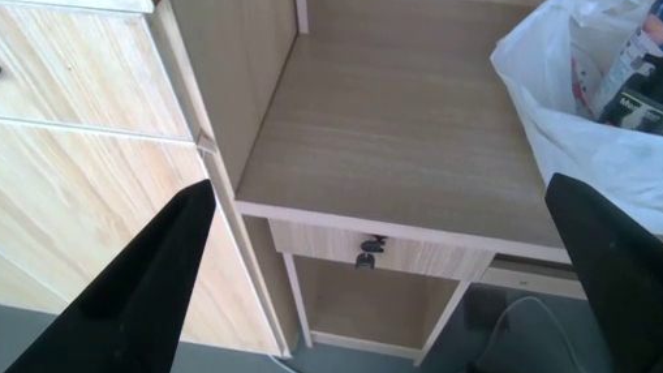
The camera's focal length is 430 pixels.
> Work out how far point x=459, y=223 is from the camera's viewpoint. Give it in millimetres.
477 millimetres
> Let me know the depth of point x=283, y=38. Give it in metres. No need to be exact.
0.62 metres
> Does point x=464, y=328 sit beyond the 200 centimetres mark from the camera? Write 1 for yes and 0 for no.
0
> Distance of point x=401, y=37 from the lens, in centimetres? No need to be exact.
68 centimetres
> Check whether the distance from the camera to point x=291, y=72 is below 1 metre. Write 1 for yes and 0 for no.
1
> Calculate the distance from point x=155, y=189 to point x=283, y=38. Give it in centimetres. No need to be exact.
28 centimetres
